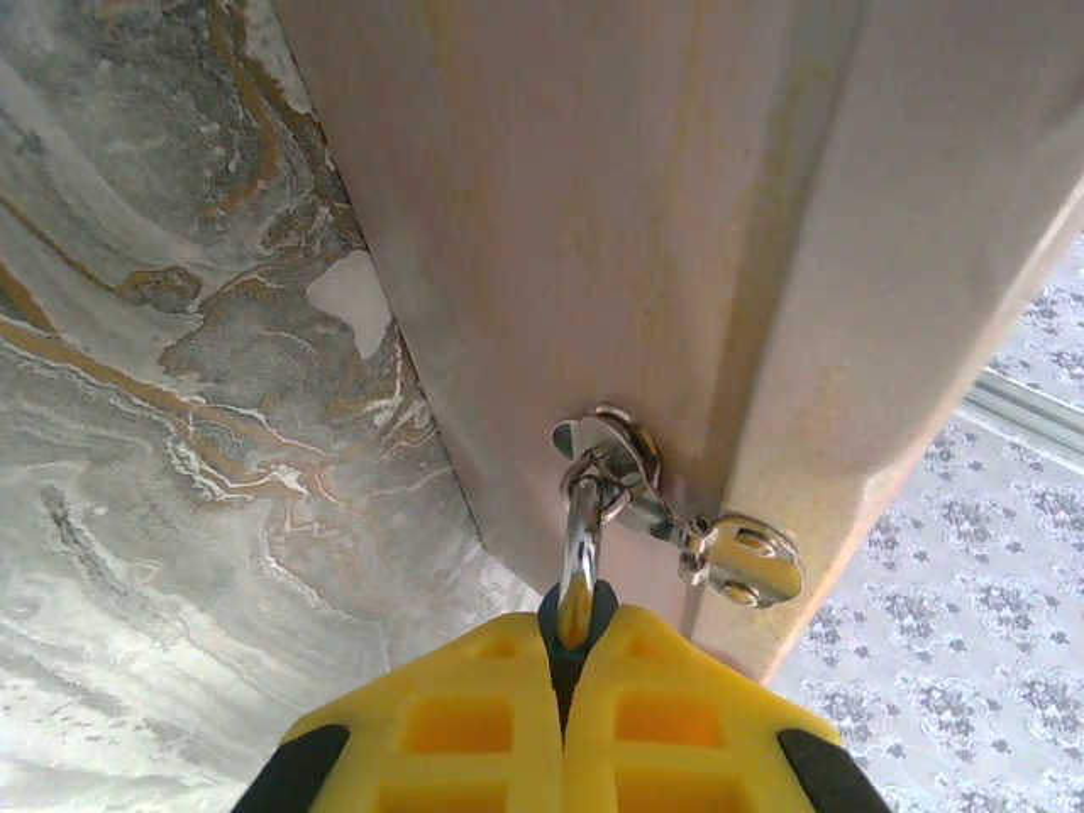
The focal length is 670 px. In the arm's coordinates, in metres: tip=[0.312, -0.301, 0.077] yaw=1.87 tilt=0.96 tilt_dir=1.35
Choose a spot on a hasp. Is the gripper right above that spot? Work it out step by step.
Hasp: at (613, 454)
Spot straight below the gripper: (290, 440)
Offset right in the picture ≈ 0.023 m
Offset up in the picture ≈ 0.017 m (as if seen from straight overhead; perspective puts the point's pixel below the landing spot)
Picture right, in the arm's axes = (cos(yaw), sin(yaw)) = (cos(1.87), sin(1.87)) = (-0.295, 0.956)
Picture up, in the arm's axes = (-sin(yaw), cos(yaw)) = (-0.956, -0.295)
Move = offset right · picture right + offset up · picture up = 0.023 · (-0.295, 0.956) + 0.017 · (-0.956, -0.295) = (-0.023, 0.017) m
New position = tip + move = (0.312, -0.301) + (-0.023, 0.017) = (0.289, -0.284) m
Length of the move = √((-0.023)² + 0.017²) = 0.029 m
Lined up (within 0.02 m)? 0.029 ≥ 0.02, so no
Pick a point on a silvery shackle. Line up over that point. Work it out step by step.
Silvery shackle: at (580, 546)
Spot straight below the gripper: (290, 440)
Offset right in the picture ≈ 0.009 m
Offset up in the picture ≈ 0.014 m (as if seen from straight overhead; perspective puts the point's pixel below the landing spot)
Picture right, in the arm's axes = (cos(yaw), sin(yaw)) = (cos(1.87), sin(1.87)) = (-0.295, 0.956)
Picture up, in the arm's axes = (-sin(yaw), cos(yaw)) = (-0.956, -0.295)
Move = offset right · picture right + offset up · picture up = 0.009 · (-0.295, 0.956) + 0.014 · (-0.956, -0.295) = (-0.016, 0.004) m
New position = tip + move = (0.312, -0.301) + (-0.016, 0.004) = (0.296, -0.297) m
Length of the move = √((-0.016)² + 0.004²) = 0.016 m
Lined up already (within 0.02 m)? 0.016 < 0.02, so yes
